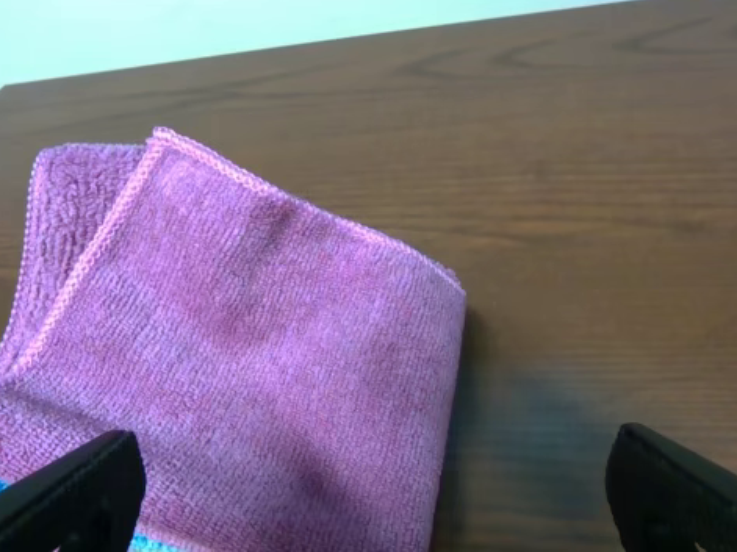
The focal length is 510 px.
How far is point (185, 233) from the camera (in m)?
0.166
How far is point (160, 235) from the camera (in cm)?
16.6
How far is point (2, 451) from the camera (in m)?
0.140
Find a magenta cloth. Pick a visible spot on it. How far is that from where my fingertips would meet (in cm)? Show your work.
Where the fingertips would meet: pixel (361, 451), depth ≈ 9.5 cm
Magenta cloth: pixel (233, 327), depth ≈ 17.3 cm
Ahead = object depth - fingertip depth = 17.3 - 9.5 = 7.8 cm
Right of the fingertips ≈ -4.4 cm
Down from the fingertips ≈ -1.5 cm
Distance = sqrt(ahead^2 + right^2 + down^2) = sqrt(7.8^2 + (-4.4)^2 + (-1.5)^2) = 9.1 cm
